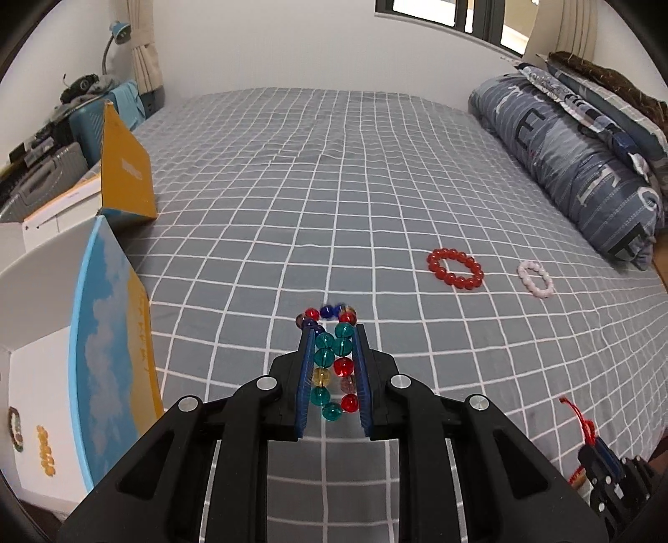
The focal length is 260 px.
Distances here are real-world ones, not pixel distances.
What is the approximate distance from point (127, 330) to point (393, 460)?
24.0 centimetres

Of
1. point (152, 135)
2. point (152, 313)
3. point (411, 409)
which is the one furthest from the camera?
point (152, 135)

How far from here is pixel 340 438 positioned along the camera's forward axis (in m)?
0.17

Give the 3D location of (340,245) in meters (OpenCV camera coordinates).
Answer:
(0.011, -0.036, 0.322)

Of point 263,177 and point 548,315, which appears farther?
point 263,177

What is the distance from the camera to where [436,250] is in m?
0.32

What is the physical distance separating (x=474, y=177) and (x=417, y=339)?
19.94 inches

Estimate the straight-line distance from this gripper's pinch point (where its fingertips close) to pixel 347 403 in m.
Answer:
0.03

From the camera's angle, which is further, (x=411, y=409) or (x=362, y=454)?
(x=362, y=454)

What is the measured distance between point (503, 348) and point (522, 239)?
0.844 ft

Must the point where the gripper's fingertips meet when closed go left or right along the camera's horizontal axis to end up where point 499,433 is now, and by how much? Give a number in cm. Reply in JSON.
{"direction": "right", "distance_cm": 4.6}

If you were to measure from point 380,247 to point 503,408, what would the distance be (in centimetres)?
23.9

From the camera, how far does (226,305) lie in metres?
0.24

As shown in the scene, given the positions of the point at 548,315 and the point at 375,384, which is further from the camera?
the point at 548,315

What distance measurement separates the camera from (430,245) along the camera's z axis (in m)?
0.33

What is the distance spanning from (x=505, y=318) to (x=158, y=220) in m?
0.52

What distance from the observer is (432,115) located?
2.527ft

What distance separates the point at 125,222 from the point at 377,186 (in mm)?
421

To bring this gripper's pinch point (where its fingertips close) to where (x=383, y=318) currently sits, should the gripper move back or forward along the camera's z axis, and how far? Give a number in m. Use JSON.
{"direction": "forward", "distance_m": 0.116}

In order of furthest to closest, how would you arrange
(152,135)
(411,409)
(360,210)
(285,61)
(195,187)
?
(285,61) > (152,135) > (195,187) > (360,210) > (411,409)

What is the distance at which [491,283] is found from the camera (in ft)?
0.94

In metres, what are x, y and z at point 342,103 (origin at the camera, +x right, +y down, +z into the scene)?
(0.040, -0.618, 0.782)

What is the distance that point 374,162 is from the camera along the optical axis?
52.4cm

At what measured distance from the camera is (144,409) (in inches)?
5.36

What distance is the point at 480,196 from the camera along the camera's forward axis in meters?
0.47

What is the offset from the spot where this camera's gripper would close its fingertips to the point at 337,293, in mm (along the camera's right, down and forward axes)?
(6, -15, 135)

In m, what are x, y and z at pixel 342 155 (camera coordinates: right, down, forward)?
(0.025, -0.268, 0.535)
